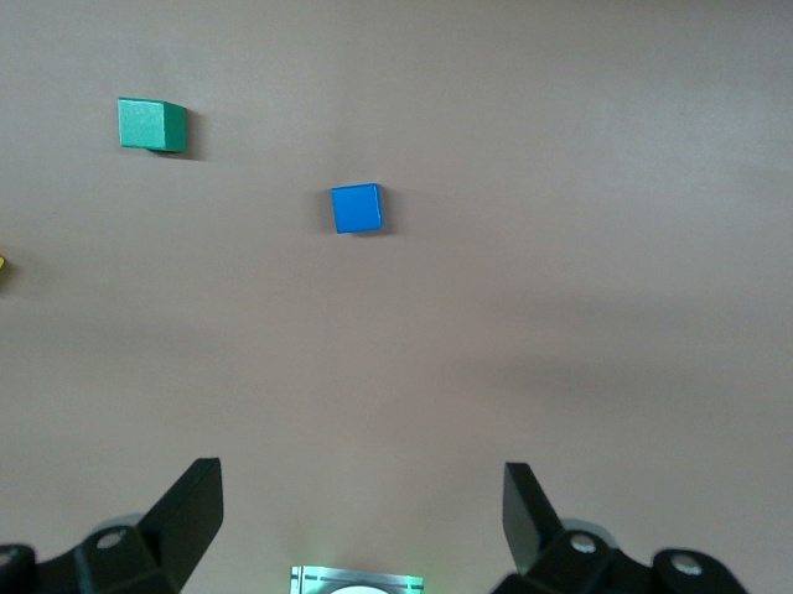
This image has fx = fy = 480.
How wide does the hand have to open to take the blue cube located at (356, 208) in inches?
Around 2.0 in across.

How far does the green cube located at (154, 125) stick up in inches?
I'd say 2.0 in.

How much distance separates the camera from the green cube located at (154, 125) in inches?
The depth is 19.6 in.

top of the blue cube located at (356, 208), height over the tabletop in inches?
Its top is 1.9 in up.

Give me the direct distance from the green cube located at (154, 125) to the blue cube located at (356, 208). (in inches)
Roughly 8.9 in.

